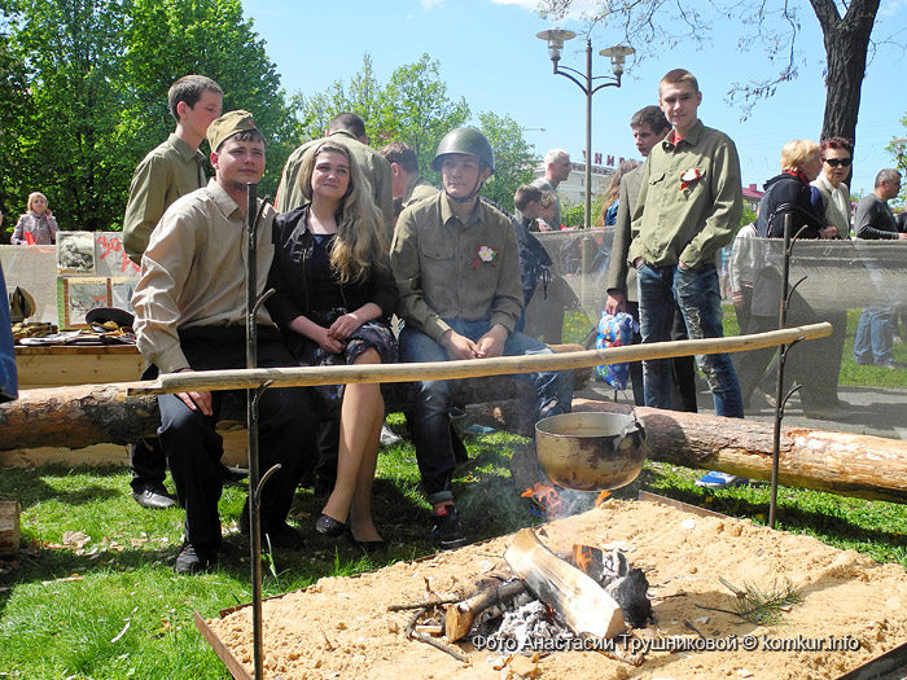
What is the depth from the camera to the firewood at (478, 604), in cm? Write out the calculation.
Edge pixels: (445, 635), (519, 579)
Physical span across the view: about 32.6 cm
Span in pixels = sqrt((519 - 445)^2 + (635 - 579)^2) = 93 px
Focal length: about 770 px
Depth = focal length * physical span / span in pixels = 770 * 32.6 / 93 = 269.9 cm
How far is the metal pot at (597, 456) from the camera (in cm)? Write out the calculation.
Edge pixels: (536, 451), (646, 451)
Physical span across the view: about 38.9 cm
Span in pixels = 646 - 536 = 110 px
Depth = focal length * physical span / span in pixels = 770 * 38.9 / 110 = 272.3 cm
